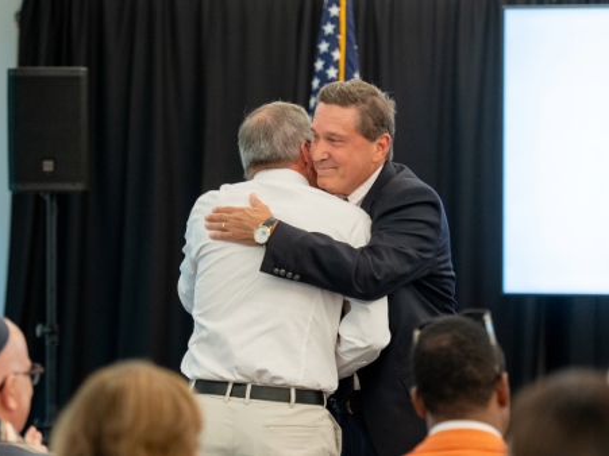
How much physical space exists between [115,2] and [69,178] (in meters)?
1.78

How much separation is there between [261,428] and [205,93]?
573cm

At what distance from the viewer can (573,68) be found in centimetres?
989

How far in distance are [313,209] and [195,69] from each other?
545cm

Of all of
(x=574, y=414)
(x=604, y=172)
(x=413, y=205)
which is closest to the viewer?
(x=574, y=414)

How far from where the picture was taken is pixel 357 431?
6158 mm

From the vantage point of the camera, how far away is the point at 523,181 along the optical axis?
32.6ft

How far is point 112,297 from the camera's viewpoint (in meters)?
11.3

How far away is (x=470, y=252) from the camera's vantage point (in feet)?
35.3

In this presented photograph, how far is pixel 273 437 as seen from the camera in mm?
5491

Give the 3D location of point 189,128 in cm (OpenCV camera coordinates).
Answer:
(-62, -53, 1119)

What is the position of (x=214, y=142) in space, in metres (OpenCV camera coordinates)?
(-0.48, -0.45, 11.00)

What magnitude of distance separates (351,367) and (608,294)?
4.17 m

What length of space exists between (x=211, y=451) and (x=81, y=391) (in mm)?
2601

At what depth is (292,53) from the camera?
36.0ft

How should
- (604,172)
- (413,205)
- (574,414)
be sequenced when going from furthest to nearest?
(604,172) > (413,205) > (574,414)

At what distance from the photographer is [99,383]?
2945 millimetres

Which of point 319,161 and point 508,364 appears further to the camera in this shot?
point 508,364

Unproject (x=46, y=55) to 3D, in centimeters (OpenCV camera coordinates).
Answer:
(-138, -92, 1117)

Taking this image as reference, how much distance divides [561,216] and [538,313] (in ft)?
3.28

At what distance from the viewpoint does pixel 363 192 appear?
6.29m

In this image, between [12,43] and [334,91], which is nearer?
[334,91]
